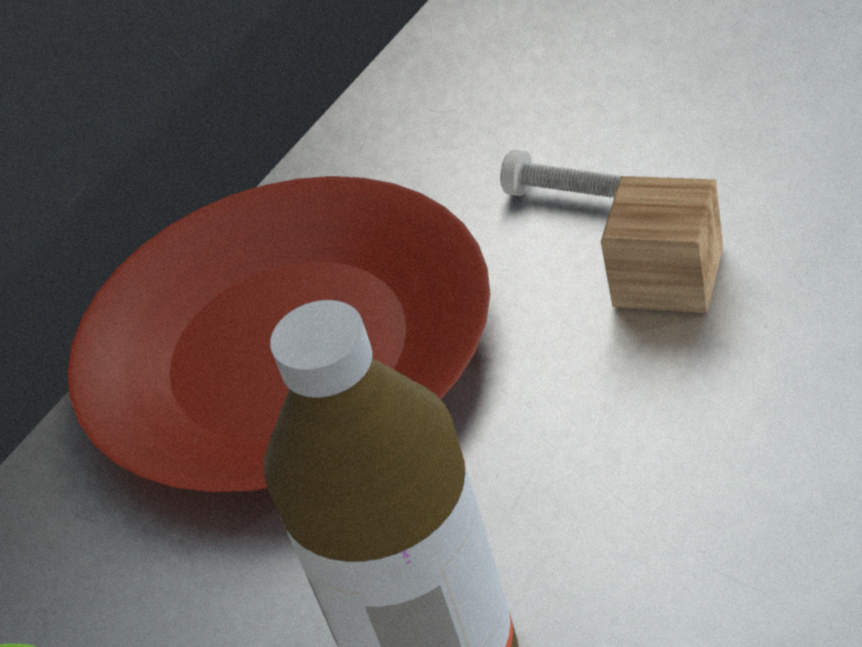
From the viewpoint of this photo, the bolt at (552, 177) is 80.3 cm away.
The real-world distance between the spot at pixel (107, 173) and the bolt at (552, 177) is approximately 35.5 cm.
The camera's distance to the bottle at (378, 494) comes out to 52.2 cm.
